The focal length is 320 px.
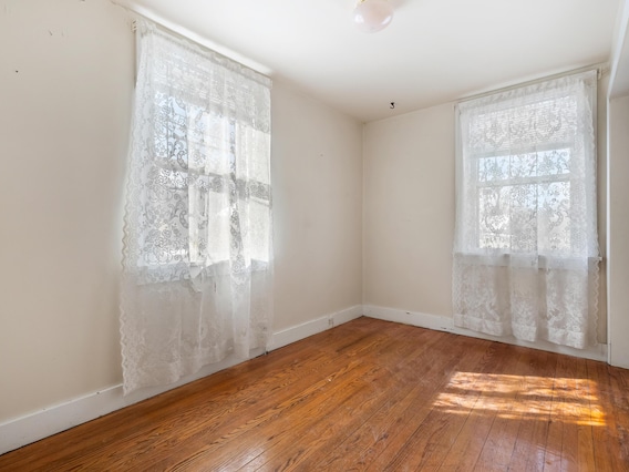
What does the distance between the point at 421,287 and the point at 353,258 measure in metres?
0.85

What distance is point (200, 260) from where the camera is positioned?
2.24 m

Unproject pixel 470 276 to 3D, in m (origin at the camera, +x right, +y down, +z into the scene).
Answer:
(1.59, 0.41, 3.29)

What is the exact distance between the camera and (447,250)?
3475 mm

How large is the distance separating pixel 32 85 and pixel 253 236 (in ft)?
5.25

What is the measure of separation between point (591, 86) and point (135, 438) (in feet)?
13.6

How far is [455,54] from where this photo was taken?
100 inches

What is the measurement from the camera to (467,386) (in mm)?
2276

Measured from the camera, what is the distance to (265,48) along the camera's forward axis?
2432mm

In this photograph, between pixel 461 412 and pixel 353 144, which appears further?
pixel 353 144

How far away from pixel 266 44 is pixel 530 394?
309 cm

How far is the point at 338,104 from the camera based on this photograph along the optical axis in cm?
354

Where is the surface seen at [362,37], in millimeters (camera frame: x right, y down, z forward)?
(343, -1420, 2287)

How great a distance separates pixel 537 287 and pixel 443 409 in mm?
1676

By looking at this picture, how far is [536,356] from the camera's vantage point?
9.29 ft

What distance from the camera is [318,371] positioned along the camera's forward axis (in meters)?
2.48

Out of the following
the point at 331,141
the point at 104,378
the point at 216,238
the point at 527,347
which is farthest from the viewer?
the point at 331,141

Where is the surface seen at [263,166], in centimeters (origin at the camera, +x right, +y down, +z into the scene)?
(-44, -59, 271)

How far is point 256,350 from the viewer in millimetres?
2765

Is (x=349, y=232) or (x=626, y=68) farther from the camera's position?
(x=349, y=232)

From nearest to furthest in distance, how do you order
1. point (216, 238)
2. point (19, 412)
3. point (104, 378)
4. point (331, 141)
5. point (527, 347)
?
point (19, 412)
point (104, 378)
point (216, 238)
point (527, 347)
point (331, 141)

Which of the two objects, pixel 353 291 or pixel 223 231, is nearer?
pixel 223 231

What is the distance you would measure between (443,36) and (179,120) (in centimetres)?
194
